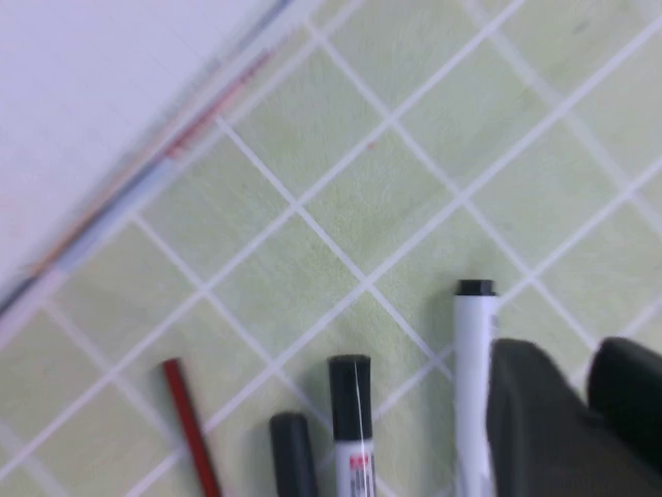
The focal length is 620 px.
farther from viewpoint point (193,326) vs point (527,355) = Point (193,326).
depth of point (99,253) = 238 millimeters.
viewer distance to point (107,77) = 236 millimeters.
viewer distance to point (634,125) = 233 millimeters.
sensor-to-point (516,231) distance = 236 millimeters.
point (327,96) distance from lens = 232 millimeters.
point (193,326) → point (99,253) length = 45 millimeters.
